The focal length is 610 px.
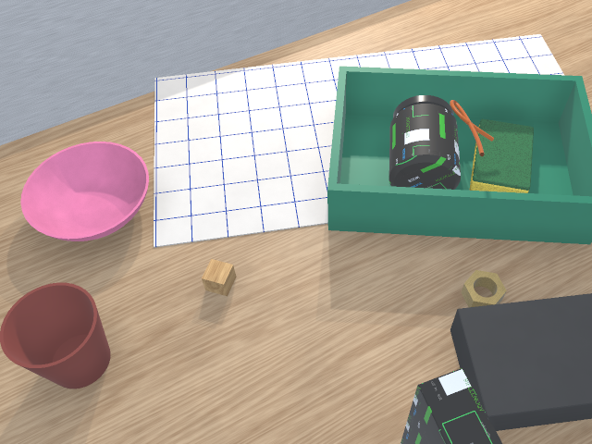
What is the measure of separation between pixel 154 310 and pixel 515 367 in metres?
0.373

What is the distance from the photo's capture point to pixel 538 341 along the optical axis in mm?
560

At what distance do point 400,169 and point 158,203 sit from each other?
29.2 centimetres

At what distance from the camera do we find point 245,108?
83.1cm

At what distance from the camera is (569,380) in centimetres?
53.7

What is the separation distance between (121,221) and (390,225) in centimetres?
29.9

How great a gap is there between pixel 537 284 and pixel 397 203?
0.587 feet

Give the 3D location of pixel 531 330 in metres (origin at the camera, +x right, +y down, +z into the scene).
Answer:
(0.225, 0.104, 0.567)

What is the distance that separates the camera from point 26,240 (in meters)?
0.723

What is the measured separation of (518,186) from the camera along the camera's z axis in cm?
69.2

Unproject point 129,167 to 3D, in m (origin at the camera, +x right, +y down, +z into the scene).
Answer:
(-0.202, -0.066, 0.751)

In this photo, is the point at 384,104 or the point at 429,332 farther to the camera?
the point at 384,104

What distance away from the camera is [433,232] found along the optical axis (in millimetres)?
687

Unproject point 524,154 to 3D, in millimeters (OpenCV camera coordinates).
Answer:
(275, -81, 719)

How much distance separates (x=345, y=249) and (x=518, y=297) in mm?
196

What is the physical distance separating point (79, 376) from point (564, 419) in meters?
0.458

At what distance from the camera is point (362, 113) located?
809 millimetres

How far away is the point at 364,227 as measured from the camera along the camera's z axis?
0.693m

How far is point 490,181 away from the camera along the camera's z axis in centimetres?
69.8
